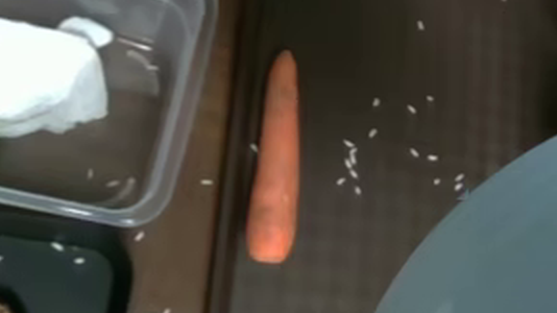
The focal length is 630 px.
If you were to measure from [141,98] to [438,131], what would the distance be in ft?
0.664

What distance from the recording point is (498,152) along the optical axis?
445mm

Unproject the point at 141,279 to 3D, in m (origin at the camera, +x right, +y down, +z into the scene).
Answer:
(-0.078, 0.072, 0.371)

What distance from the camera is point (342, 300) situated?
393 millimetres

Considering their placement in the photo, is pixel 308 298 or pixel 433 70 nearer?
pixel 308 298

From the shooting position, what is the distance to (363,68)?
43.2 centimetres

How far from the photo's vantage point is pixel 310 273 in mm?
392

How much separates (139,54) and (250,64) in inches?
2.71

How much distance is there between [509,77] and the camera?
0.461 m

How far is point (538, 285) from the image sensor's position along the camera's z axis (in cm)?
6.1

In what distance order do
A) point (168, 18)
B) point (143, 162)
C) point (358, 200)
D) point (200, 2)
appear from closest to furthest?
1. point (200, 2)
2. point (168, 18)
3. point (143, 162)
4. point (358, 200)

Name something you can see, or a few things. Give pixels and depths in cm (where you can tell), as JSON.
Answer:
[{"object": "carrot", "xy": [273, 158], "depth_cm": 38.2}, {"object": "clear tub", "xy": [164, 45]}]

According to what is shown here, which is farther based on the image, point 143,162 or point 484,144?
point 484,144

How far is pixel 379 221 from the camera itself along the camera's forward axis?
411 millimetres

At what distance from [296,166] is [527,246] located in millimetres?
324

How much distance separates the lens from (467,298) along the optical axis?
68 millimetres

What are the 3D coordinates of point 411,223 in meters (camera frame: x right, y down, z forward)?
(0.091, 0.046, 0.416)
